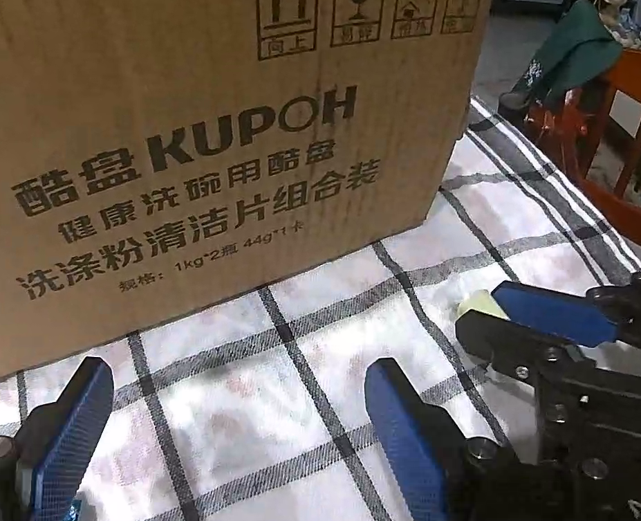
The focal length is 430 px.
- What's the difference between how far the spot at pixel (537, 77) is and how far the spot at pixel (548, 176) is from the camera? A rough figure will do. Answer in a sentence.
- From the viewpoint, the spot at pixel (537, 77) is farther than the spot at pixel (548, 176) by approximately 0.14 m.
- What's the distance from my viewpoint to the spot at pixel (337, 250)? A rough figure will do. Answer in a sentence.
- The depth of the spot at pixel (337, 250) is 0.20 m.
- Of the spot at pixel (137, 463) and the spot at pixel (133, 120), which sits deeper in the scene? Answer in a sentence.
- Of the pair the spot at pixel (137, 463) and the spot at pixel (133, 120), the one farther out is the spot at pixel (137, 463).
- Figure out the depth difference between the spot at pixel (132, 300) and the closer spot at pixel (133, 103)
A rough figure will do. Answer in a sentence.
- The spot at pixel (132, 300) is farther from the camera than the spot at pixel (133, 103) by 0.06 m.
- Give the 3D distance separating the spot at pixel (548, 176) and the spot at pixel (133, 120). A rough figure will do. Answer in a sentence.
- The distance from the spot at pixel (548, 176) to the spot at pixel (133, 120) is 0.26 m.
